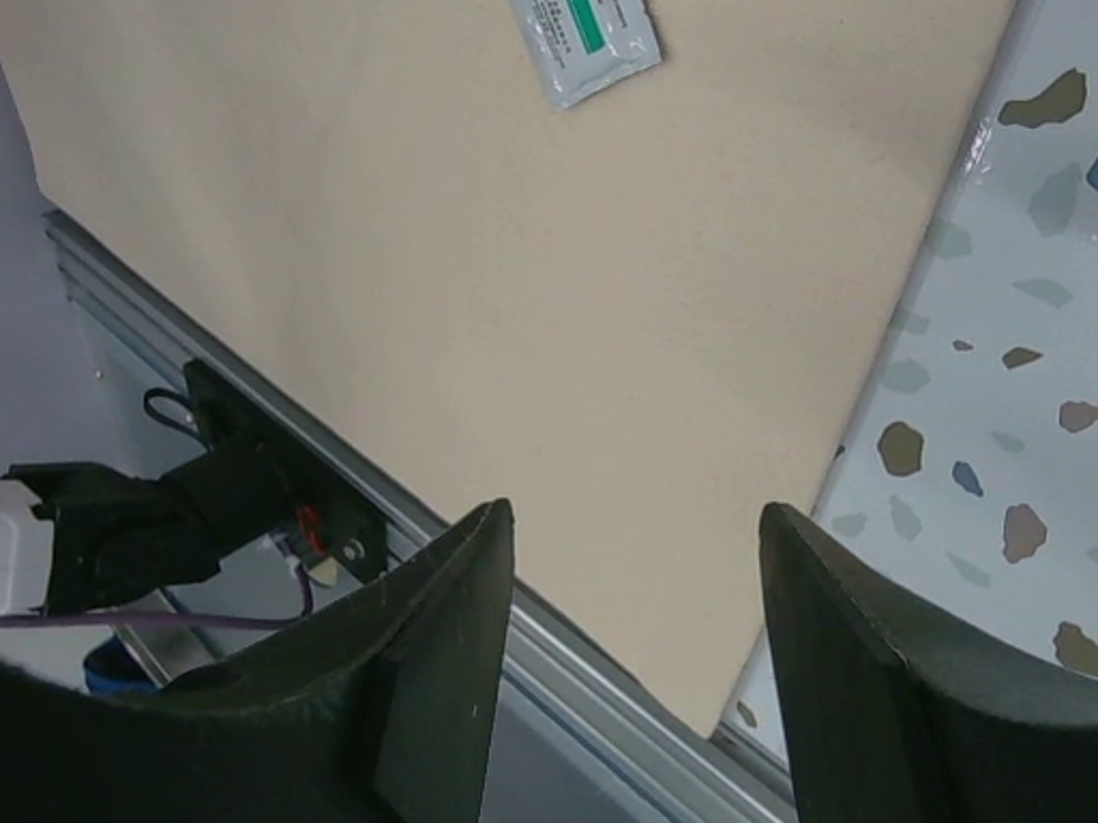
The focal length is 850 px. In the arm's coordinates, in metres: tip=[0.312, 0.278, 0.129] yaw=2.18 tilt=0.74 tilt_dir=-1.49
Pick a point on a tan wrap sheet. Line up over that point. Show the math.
Tan wrap sheet: at (605, 313)
Where the gripper would land: (907, 313)
Offset right in the picture: about -0.107 m
Offset up in the picture: about -0.028 m
Picture right, in the arm's axes = (cos(yaw), sin(yaw)) = (cos(2.18), sin(2.18)) = (-0.572, 0.820)
Picture up, in the arm's axes = (-sin(yaw), cos(yaw)) = (-0.820, -0.572)
Move = offset right * picture right + offset up * picture up = -0.107 * (-0.572, 0.820) + (-0.028) * (-0.820, -0.572) = (0.084, -0.072) m
New position = tip + move = (0.312, 0.278) + (0.084, -0.072) = (0.396, 0.206) m
Length of the move = sqrt(0.084^2 + (-0.072)^2) = 0.111 m
Lined up before the move (within 0.02 m)? 0.111 >= 0.02, so no
